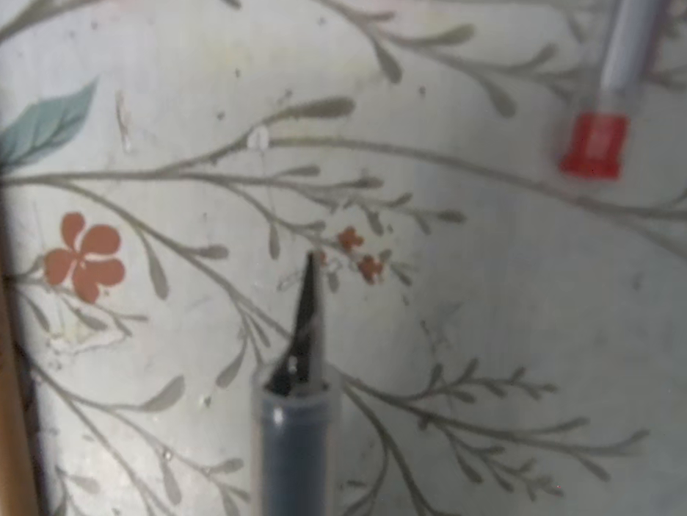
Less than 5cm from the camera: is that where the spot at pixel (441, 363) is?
No.
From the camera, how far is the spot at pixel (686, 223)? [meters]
0.082m.
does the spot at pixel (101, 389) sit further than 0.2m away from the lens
No.
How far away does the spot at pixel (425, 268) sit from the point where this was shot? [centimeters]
8.5cm.
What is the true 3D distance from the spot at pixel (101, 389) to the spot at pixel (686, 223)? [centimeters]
10.4cm.
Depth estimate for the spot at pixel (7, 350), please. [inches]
3.4in.
